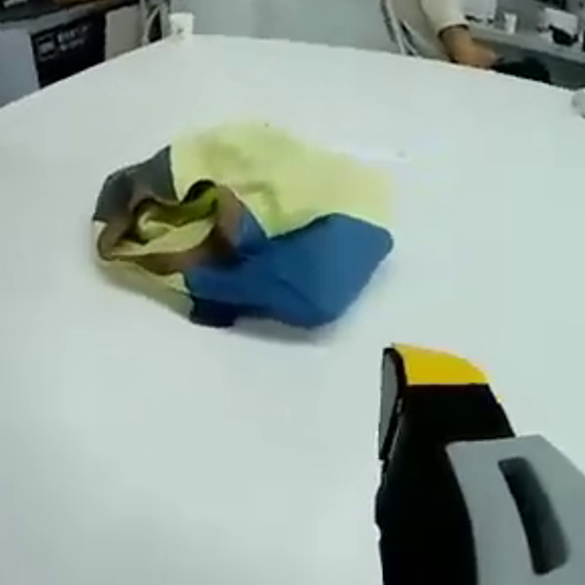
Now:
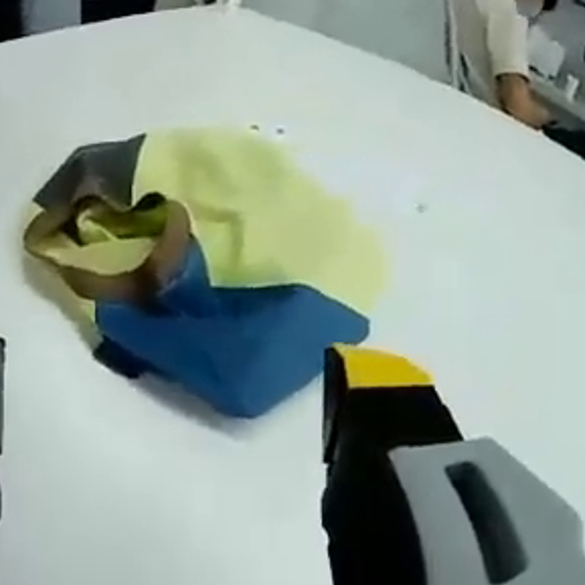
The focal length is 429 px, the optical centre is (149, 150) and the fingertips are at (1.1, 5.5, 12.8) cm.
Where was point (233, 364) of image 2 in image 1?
[308, 282]
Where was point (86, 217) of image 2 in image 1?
[146, 219]
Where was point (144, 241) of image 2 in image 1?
[202, 222]
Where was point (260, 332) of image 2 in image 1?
[318, 253]
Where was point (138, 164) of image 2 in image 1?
[173, 169]
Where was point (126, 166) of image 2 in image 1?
[163, 173]
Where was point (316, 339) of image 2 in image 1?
[359, 250]
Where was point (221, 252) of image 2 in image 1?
[265, 211]
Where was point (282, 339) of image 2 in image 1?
[335, 255]
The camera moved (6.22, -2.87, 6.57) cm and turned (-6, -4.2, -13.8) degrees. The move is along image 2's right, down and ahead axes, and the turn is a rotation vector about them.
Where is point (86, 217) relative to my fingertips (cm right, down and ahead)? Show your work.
Same point in image 1: (146, 219)
Lens distortion: small
Corrected for the turn = (146, 219) rotated by (6, 4.2, 13.8) degrees = (166, 175)
Disparity in x = 166 - 86 = 80 px
Pixels from centre = 166 - 149 = 17 px
Depth = (focal length * move right - pixels from centre * move ahead) / disparity = (429 * 6.22 - 17 * 6.57) / 80 = (2668.38 - 111.69) / 80 = 2556.69 / 80 = 32.0 cm
Right of the camera = (x - centre x) * depth / focal length = (86 - 149) * 32.0 / 429 = -4.7 cm
Down from the camera = (y - centre y) * depth / focal length = (217 - 150) * 32.0 / 429 = 5.0 cm
From the fingertips = (right, down, depth) - fingertips = (-4.7, 5.0, 32.0) - (1.1, 5.5, 12.8) = (-5.8, -0.5, 19.2) cm
Between the fingers? no
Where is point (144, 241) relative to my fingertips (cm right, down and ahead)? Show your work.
Same point in image 1: (202, 222)
Lens distortion: small
Corrected for the turn = (202, 222) rotated by (6, 4.2, 13.8) degrees = (220, 192)
Disparity in x = 220 - 144 = 76 px
Pixels from centre = 220 - 149 = 71 px
Depth = (focal length * move right - pixels from centre * move ahead) / disparity = (429 * 6.22 - 71 * 6.57) / 76 = (2668.38 - 466.47) / 76 = 2201.91 / 76 = 29.0 cm
Right of the camera = (x - centre x) * depth / focal length = (144 - 149) * 29.0 / 429 = -0.3 cm
Down from the camera = (y - centre y) * depth / focal length = (241 - 150) * 29.0 / 429 = 6.2 cm
From the fingertips = (right, down, depth) - fingertips = (-0.3, 6.2, 29.0) - (1.1, 5.5, 12.8) = (-1.4, 0.7, 16.2) cm
Between the fingers? no
